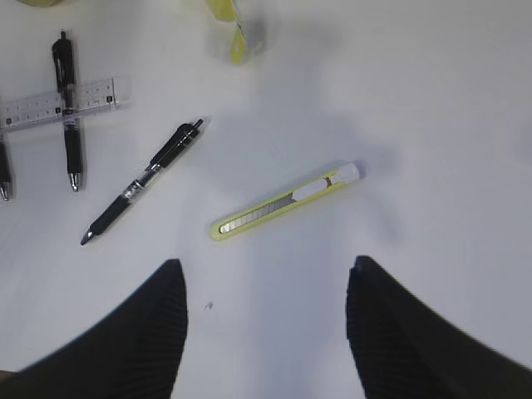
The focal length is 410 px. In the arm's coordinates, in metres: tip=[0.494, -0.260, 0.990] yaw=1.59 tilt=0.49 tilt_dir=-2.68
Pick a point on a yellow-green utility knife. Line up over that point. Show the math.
Yellow-green utility knife: pixel (342, 176)
Spot straight below the gripper: (315, 217)
Error right in the image ~ 0.022 m
Error up in the image ~ 0.032 m
Image right, in the arm's axes = (cos(yaw), sin(yaw)) = (cos(1.59), sin(1.59)) = (-0.019, 1.000)
Image up, in the arm's axes = (-sin(yaw), cos(yaw)) = (-1.000, -0.019)
Move = error right * image right + error up * image up = 0.022 * (-0.019, 1.000) + 0.032 * (-1.000, -0.019) = (-0.032, 0.021) m
New position = tip + move = (0.494, -0.260) + (-0.032, 0.021) = (0.462, -0.239) m
Distance to move = sqrt((-0.032)**2 + 0.021**2) = 0.038 m
Lined up before moving (within 0.02 m)? 0.038 >= 0.02, so no
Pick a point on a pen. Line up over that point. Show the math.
Pen: pixel (184, 137)
Spot straight below the gripper: (315, 217)
Error right in the image ~ -0.107 m
Error up in the image ~ 0.065 m
Image right, in the arm's axes = (cos(yaw), sin(yaw)) = (cos(1.59), sin(1.59)) = (-0.019, 1.000)
Image up, in the arm's axes = (-sin(yaw), cos(yaw)) = (-1.000, -0.019)
Move = error right * image right + error up * image up = -0.107 * (-0.019, 1.000) + 0.065 * (-1.000, -0.019) = (-0.063, -0.108) m
New position = tip + move = (0.494, -0.260) + (-0.063, -0.108) = (0.431, -0.368) m
Distance to move = sqrt((-0.063)**2 + (-0.108)**2) = 0.125 m
Lined up before moving (within 0.02 m)? 0.125 >= 0.02, so no
